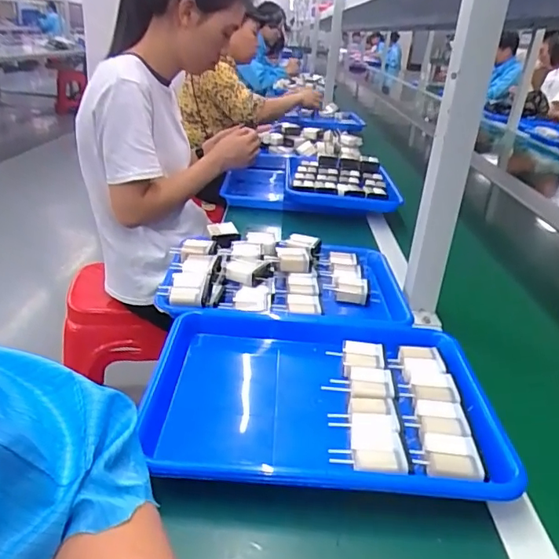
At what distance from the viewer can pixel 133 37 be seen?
4.073 feet

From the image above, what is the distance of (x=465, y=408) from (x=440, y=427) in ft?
0.14

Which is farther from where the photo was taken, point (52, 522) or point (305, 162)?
point (305, 162)

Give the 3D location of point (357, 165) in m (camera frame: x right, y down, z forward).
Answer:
(0.192, -0.281, 1.263)

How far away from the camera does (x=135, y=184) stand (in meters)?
1.02

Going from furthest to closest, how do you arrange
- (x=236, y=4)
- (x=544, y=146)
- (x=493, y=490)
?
(x=544, y=146) → (x=236, y=4) → (x=493, y=490)

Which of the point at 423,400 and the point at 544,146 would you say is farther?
the point at 544,146

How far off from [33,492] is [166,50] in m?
1.09

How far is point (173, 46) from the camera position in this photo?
1.14 metres

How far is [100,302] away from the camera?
122.7 cm

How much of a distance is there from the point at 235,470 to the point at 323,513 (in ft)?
0.26

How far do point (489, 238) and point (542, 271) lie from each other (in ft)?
0.78

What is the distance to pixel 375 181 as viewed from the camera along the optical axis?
1.20 meters

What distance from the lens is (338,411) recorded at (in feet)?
1.64

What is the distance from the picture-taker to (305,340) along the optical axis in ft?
2.03

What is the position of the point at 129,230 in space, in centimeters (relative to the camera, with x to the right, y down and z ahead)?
(-32.8, -10.7, 111.9)

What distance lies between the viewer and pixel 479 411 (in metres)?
0.49

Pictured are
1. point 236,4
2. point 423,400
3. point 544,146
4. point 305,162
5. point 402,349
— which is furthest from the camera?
point 544,146

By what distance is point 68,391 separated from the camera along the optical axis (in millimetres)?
328

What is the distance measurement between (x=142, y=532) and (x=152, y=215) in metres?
0.86

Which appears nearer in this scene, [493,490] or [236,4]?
[493,490]

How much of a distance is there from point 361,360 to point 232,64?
1.63m

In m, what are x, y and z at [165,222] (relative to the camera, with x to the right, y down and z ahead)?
(-0.249, -0.124, 1.118)
